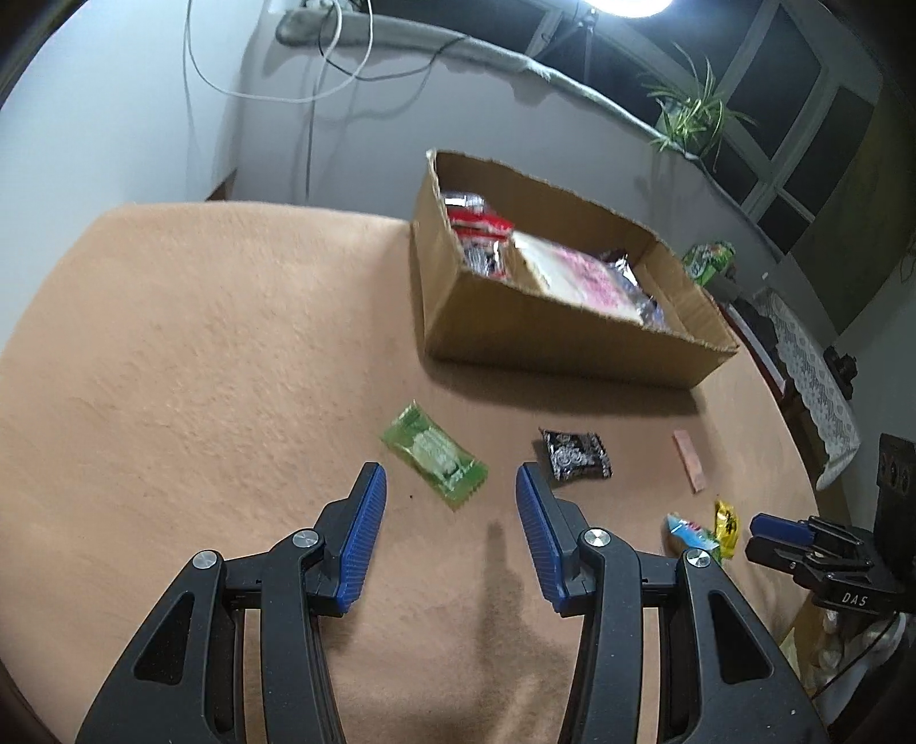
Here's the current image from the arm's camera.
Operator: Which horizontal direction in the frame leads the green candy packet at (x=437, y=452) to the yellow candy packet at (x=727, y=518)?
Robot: Right
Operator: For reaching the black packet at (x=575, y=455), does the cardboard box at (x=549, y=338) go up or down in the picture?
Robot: Down
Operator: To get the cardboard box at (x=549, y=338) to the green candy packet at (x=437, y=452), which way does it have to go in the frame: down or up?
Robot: Down
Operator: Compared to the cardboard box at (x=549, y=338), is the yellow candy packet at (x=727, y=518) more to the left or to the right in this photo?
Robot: Right
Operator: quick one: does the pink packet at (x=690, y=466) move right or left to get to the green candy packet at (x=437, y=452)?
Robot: Left
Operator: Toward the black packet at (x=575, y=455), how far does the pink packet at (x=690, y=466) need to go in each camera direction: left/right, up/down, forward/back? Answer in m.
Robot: Left by 0.11m, up by 0.02m and back by 0.04m
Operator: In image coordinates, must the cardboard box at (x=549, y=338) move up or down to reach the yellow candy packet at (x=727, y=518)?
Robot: Down
